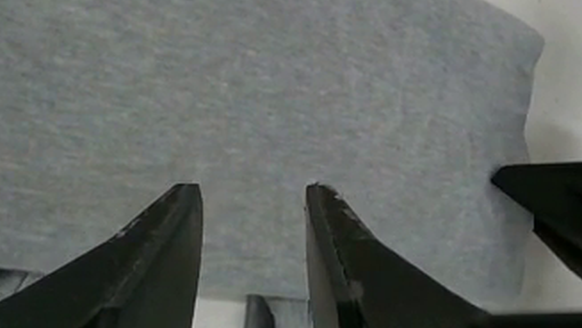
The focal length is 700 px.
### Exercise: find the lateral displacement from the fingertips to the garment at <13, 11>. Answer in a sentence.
The lateral shift required before the jaws line up with the garment at <13, 11> is 8.2 cm to the left.

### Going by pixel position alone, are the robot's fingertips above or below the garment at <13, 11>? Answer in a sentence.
The robot's fingertips appear below the garment at <13, 11> in the photo.

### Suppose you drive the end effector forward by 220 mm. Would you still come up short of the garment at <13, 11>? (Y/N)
N

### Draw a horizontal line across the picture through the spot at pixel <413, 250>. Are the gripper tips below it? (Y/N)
N.

